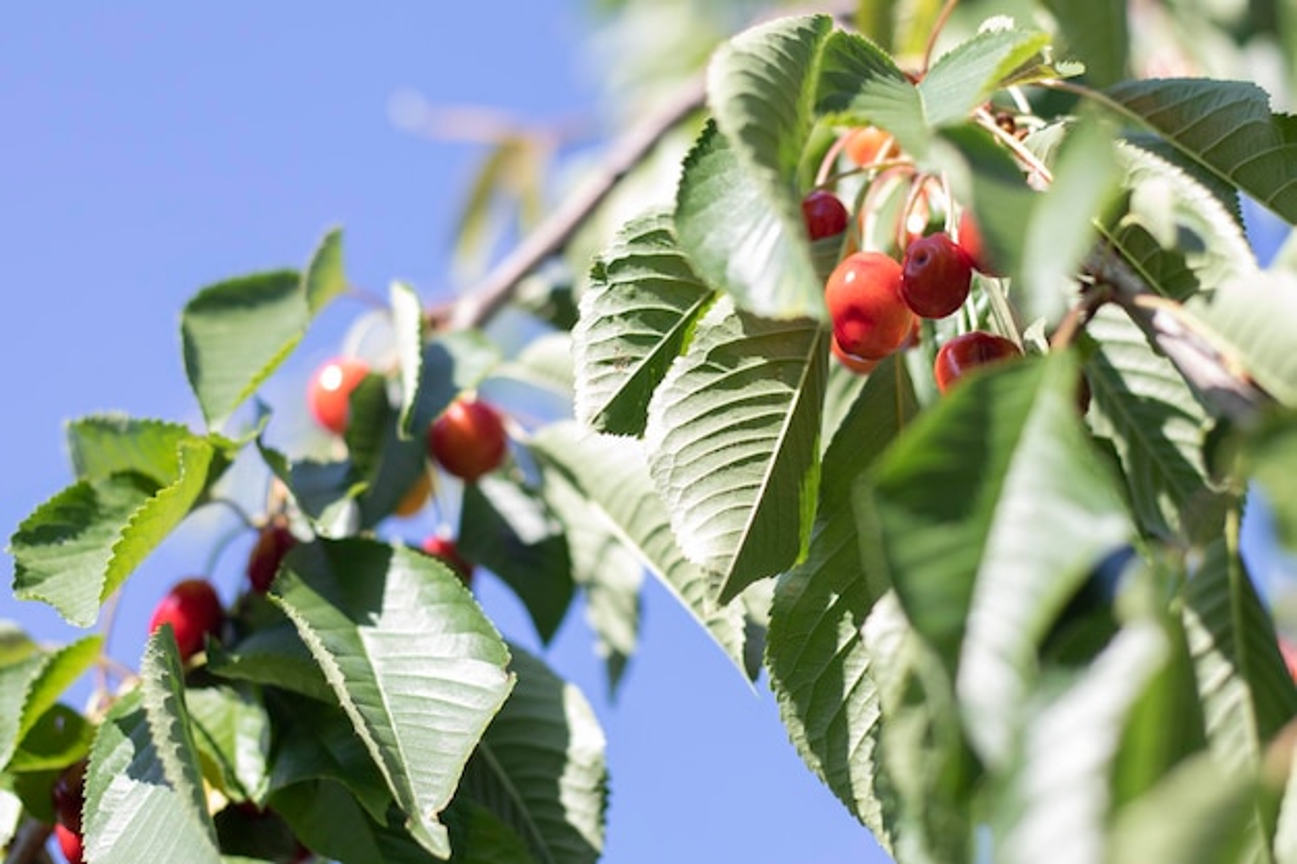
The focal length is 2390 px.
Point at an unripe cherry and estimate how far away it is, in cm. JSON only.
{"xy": [869, 305], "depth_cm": 42.9}
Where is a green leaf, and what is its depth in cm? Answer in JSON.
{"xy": [836, 616], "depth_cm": 43.6}
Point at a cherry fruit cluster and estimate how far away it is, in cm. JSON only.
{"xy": [900, 276], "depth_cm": 43.4}
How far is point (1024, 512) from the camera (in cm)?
32.3
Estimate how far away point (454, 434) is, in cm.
59.9
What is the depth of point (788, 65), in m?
0.400
